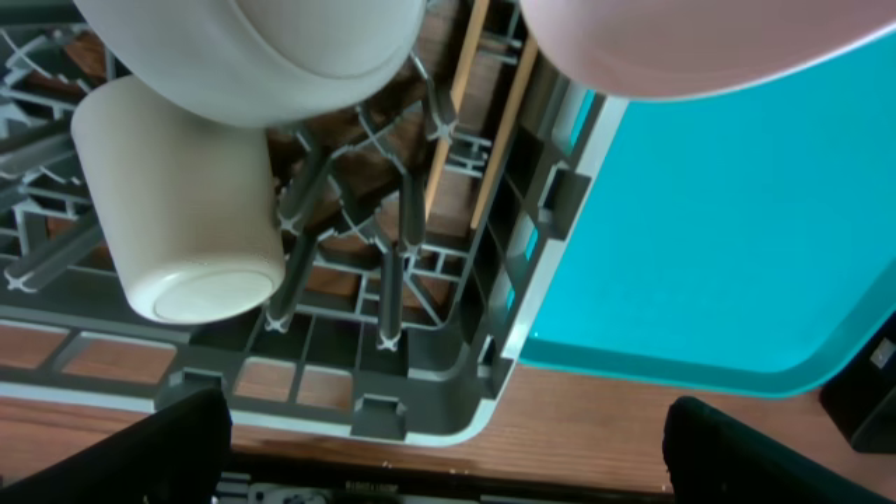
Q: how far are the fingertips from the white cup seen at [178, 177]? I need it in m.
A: 0.135 meters
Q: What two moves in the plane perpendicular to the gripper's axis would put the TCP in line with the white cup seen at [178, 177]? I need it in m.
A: left 0.098 meters / up 0.025 meters
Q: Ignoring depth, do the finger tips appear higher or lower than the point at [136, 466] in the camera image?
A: higher
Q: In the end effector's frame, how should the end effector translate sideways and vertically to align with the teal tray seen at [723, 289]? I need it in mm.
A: right 201 millimeters / down 97 millimeters
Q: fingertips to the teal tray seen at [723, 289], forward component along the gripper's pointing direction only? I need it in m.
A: 0.217 meters
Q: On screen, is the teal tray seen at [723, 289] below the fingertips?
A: no
